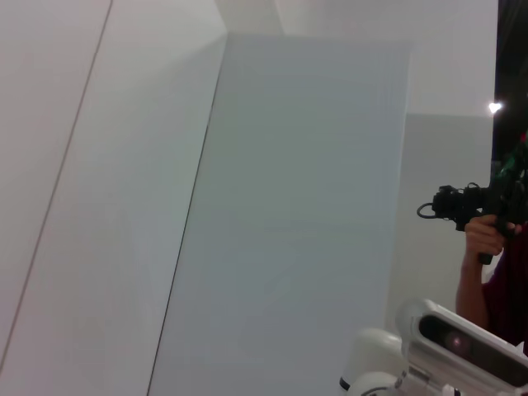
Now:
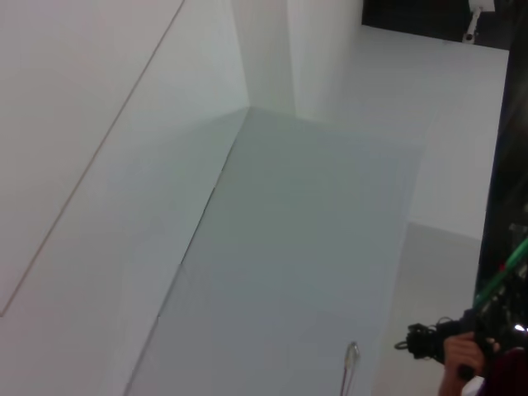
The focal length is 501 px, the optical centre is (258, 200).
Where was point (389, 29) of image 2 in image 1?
out of view
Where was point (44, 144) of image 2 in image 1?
[22, 127]
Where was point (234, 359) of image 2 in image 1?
[257, 284]
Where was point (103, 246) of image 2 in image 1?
[108, 207]
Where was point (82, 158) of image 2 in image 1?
[63, 131]
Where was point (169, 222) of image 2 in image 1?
[169, 169]
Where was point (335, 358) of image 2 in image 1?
[350, 266]
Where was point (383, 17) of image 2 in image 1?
out of view
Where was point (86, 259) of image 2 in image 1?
[94, 223]
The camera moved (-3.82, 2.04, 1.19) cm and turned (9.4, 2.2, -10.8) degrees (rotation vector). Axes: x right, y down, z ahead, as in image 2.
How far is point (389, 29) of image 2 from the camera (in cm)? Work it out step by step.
In image 1: out of view, so can't triangulate
Depth ≈ 242.7 cm
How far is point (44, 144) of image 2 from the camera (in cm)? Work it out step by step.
In image 1: (22, 127)
Lens distortion: small
Without the rotation = (22, 127) rotated by (-9.4, -2.2, 10.8) degrees = (13, 164)
Disparity in x = 13 - 44 = -31 px
Pixels from centre = 13 - 258 = -245 px
Depth = (focal length * move right - pixels from centre * move ahead) / disparity = (501 * (-3.82) - (-245) * 1.19) / (-31) = (-1913.82 - (-291.55)) / (-31) = -1622.27 / (-31) = 52.3 cm
